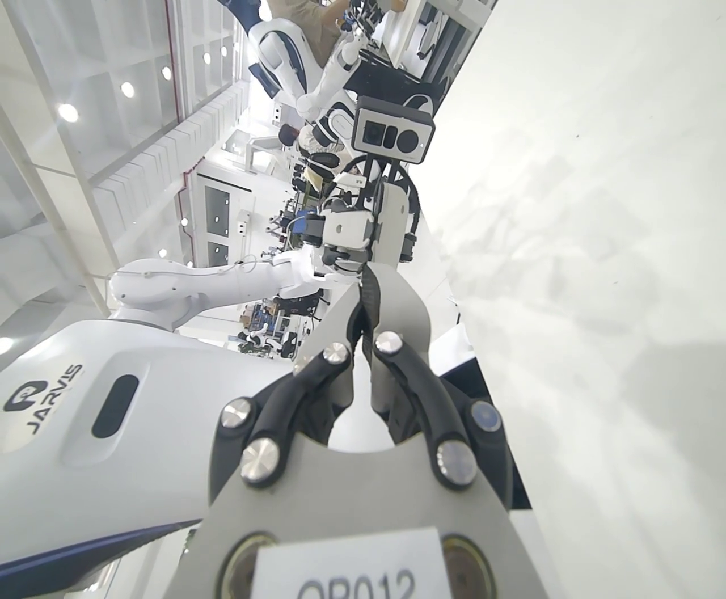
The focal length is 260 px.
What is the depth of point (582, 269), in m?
0.204
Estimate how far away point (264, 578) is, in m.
0.042
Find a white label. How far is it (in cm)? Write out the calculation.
Pixel: (401, 564)
Opposite edges: (256, 563), (443, 563)
Apparent span = 443 - 256 = 187 px
Physical span: about 3.2 cm
Depth = focal length * physical span / apparent span = 260 * 3.2 / 187 = 4.4 cm
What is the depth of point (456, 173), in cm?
41.2
